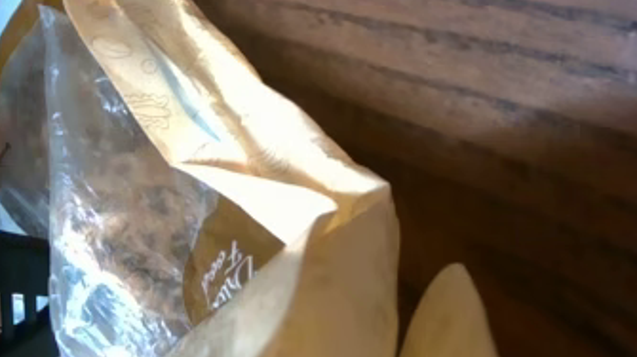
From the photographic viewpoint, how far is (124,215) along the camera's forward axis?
108mm

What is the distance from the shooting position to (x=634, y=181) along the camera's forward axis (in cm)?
8.0

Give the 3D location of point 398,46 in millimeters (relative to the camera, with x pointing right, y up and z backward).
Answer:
(12, 20, -97)

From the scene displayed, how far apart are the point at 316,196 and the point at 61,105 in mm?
57

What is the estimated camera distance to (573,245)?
86 mm

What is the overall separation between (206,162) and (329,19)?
0.106 ft

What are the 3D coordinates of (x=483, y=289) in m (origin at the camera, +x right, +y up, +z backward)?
(0.025, -0.017, -0.096)

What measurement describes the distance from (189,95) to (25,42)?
0.148 ft

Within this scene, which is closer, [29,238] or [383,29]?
[383,29]

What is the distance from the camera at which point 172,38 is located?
9.8 cm

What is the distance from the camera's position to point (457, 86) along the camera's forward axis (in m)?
0.092

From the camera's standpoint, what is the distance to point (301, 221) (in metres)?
0.084

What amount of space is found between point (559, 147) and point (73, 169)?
82mm

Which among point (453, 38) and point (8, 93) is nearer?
point (453, 38)

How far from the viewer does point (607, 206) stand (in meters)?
0.083

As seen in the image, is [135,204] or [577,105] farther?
[135,204]

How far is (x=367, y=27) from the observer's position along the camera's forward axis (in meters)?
0.099

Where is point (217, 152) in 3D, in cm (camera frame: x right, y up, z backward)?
(-1.5, 0.4, -9.0)

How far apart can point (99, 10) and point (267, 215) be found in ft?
0.151

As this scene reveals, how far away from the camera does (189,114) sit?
0.305 feet

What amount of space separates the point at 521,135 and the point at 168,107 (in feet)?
0.167
